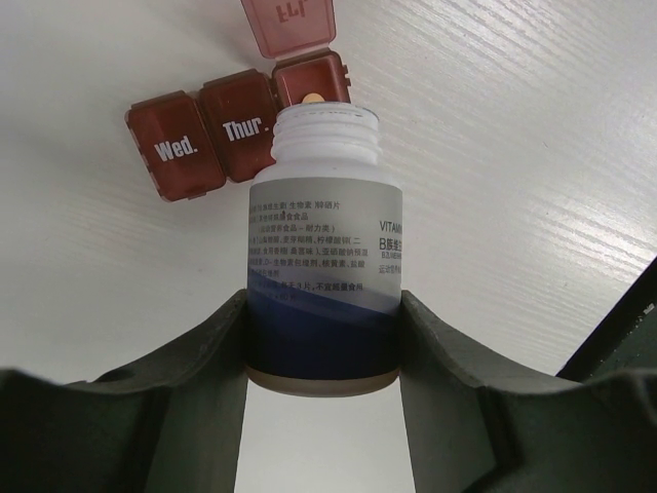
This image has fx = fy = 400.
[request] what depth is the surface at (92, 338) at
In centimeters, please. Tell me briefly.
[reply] The surface at (92, 338) is at a depth of 21.4 cm.
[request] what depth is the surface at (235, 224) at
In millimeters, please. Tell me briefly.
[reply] The surface at (235, 224) is at a depth of 194 mm.
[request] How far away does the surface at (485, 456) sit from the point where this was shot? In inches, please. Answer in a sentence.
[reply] The surface at (485, 456) appears at a camera distance of 2.4 in.
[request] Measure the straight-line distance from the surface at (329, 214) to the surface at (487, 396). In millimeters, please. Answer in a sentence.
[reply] A straight line from the surface at (329, 214) to the surface at (487, 396) would be 66 mm long.
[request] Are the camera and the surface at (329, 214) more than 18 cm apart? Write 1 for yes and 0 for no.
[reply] 0
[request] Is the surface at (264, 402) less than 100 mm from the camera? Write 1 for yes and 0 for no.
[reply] 0
